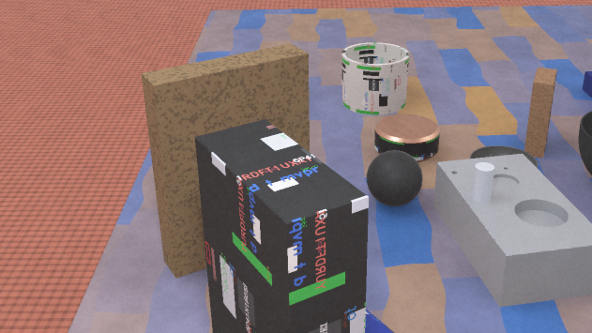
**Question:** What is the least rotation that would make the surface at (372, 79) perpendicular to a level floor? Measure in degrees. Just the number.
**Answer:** 1

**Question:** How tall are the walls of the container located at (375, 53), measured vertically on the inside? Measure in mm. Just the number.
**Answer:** 75

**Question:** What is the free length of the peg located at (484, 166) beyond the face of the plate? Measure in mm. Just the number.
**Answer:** 37

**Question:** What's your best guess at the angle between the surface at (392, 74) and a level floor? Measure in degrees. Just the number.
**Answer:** 89

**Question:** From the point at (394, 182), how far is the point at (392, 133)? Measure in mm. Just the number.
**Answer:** 144

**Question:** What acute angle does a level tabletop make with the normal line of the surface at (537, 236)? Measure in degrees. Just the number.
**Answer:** 90

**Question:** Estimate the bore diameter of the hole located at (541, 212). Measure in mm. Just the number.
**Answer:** 51

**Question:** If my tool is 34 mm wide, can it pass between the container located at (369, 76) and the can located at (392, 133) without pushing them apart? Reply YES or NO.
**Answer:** YES

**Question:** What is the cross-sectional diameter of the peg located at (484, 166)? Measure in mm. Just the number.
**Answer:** 19

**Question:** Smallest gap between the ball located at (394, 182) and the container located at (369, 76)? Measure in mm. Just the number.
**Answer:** 215

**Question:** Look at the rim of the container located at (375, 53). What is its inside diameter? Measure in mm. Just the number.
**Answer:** 91

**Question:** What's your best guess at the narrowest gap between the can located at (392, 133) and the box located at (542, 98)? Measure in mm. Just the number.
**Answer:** 110

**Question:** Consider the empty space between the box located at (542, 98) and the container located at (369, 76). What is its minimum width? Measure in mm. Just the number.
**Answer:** 190

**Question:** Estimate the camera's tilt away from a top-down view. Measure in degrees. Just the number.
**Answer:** 62

